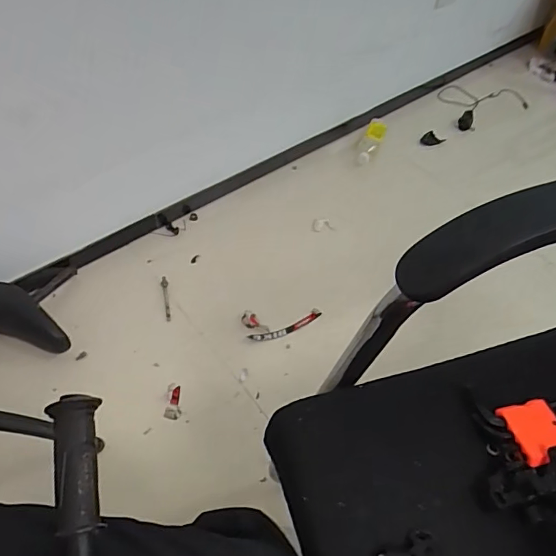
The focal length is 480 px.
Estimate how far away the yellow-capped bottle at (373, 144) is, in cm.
139.6
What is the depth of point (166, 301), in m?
1.049
